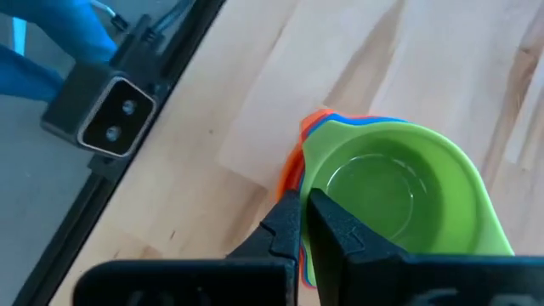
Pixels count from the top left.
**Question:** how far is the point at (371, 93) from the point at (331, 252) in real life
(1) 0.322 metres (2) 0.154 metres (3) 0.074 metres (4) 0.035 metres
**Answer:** 2

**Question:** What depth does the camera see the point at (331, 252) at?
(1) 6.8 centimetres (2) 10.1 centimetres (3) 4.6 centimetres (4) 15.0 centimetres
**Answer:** 1

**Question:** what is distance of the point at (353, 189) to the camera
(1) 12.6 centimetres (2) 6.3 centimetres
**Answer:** 1

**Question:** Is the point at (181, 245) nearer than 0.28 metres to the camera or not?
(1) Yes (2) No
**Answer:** 1

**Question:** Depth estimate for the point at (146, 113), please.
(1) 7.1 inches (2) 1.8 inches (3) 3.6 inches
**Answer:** 1

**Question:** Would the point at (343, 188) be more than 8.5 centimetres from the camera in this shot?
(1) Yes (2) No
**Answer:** 1

